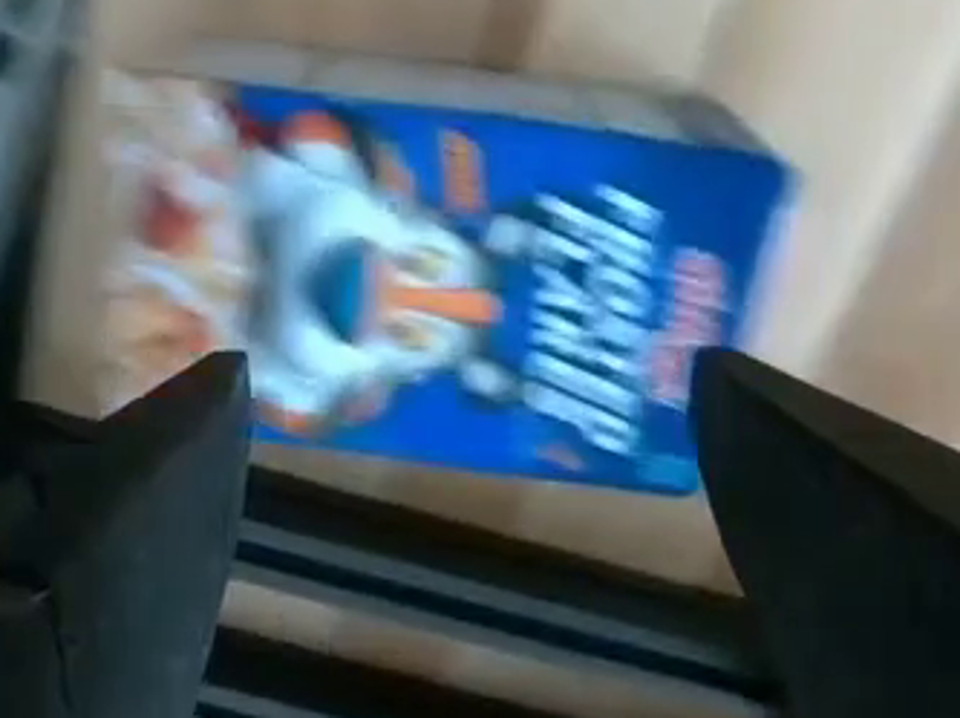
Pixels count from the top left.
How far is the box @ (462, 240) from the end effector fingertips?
Roughly 53 millimetres
